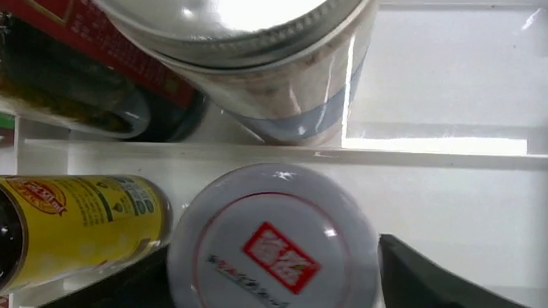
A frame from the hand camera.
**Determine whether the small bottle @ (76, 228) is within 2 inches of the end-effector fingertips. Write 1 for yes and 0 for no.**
0

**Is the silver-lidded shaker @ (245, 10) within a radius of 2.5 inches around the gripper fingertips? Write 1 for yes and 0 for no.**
0

